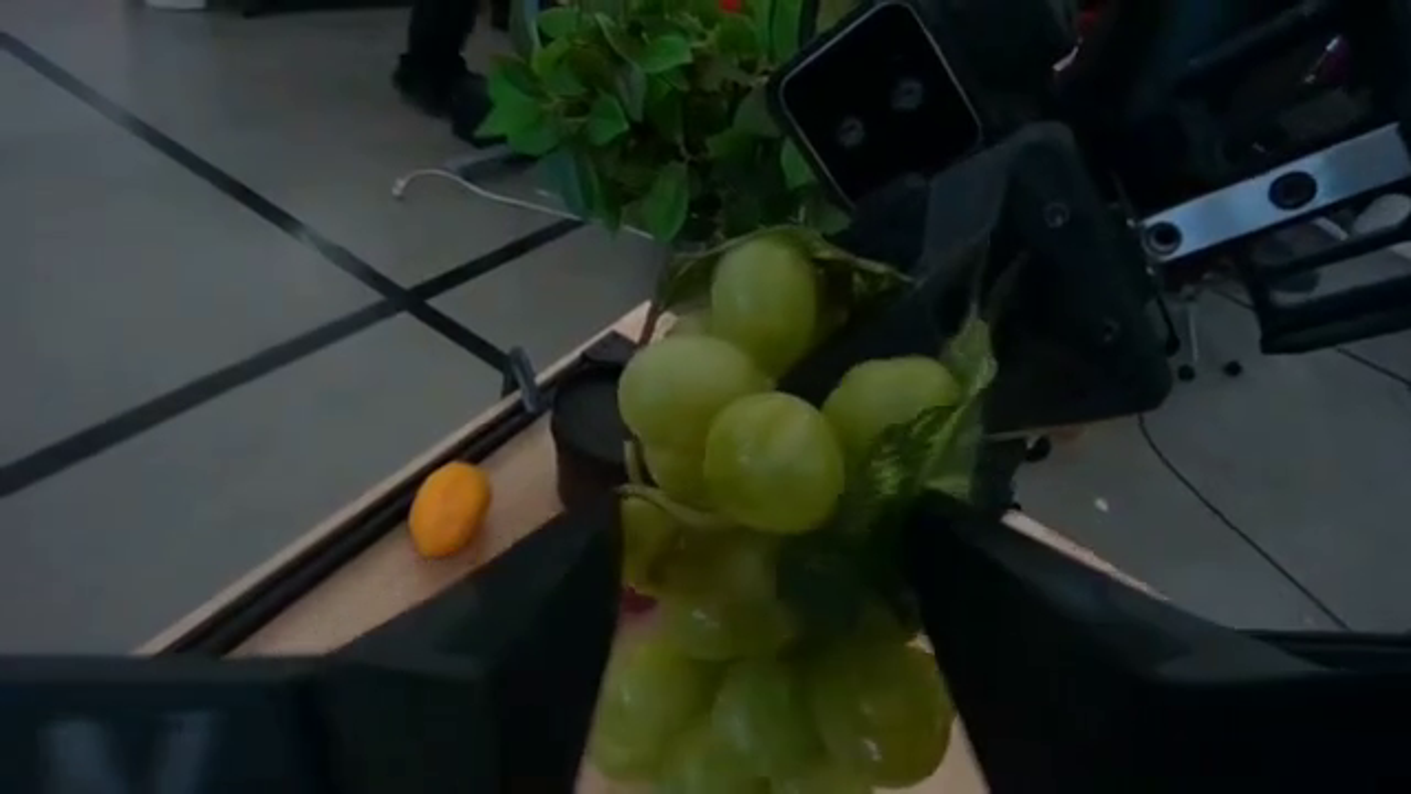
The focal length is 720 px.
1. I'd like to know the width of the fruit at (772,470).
Looks like 2.0 centimeters.
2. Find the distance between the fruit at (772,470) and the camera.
I'd estimate 9.7 centimeters.
